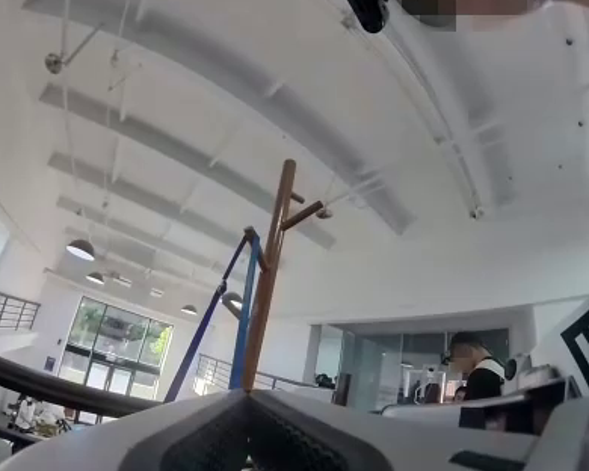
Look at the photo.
Operator: Give the depth of the spot at (375,372) relative to the camera. (in m)
Robot: Approximately 4.61 m.
Operator: Guess how far the spot at (41,242) is from the lens. (in m)
Robot: Approximately 3.25 m.
Operator: how far the spot at (144,301) from the spot at (375,372)
(in m)
Robot: Approximately 6.38 m.
Operator: Which object, the spot at (147,163) or the spot at (169,369), has more distance to the camera?
Robot: The spot at (169,369).
Operator: What distance is the spot at (393,257) from the camera at? (in m)
Robot: Approximately 3.83 m.
Operator: The spot at (339,115) or the spot at (144,301), farther from camera?
Robot: The spot at (144,301).
